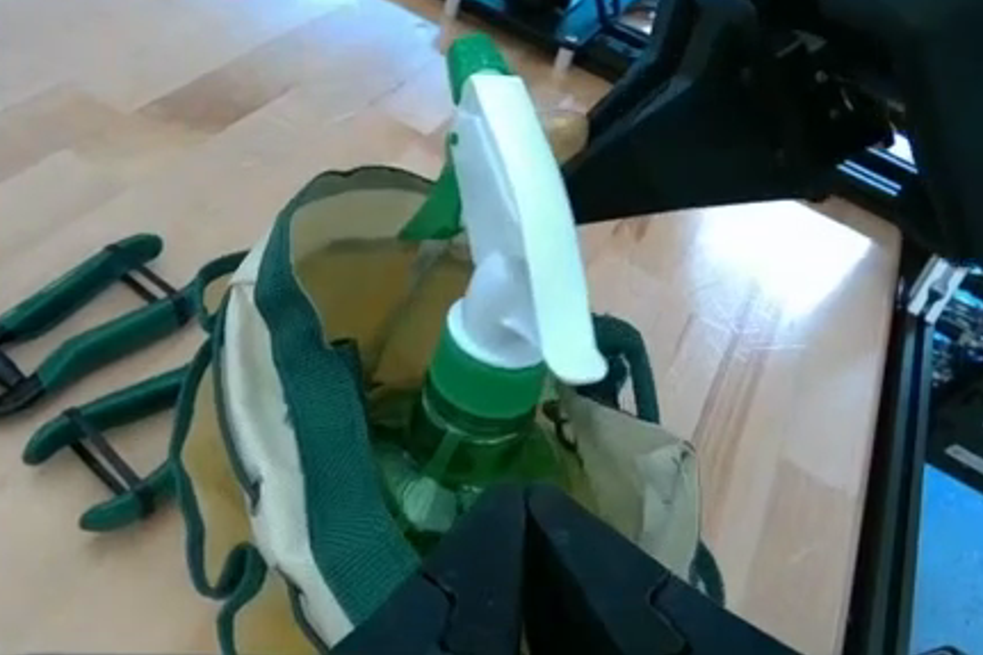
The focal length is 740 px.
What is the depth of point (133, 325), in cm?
33.0
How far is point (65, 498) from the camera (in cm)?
28.7
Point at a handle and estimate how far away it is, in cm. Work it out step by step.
Location: (42, 311)
Endpoints: (0, 339), (155, 235)
Apparent size = sqrt((155 - 0)^2 + (339 - 235)^2) = 187 px
Real size: about 8.6 cm
Distance from the camera = focal length * real size / apparent size = 740 * 8.6 / 187 = 34.0 cm
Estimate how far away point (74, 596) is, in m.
0.266
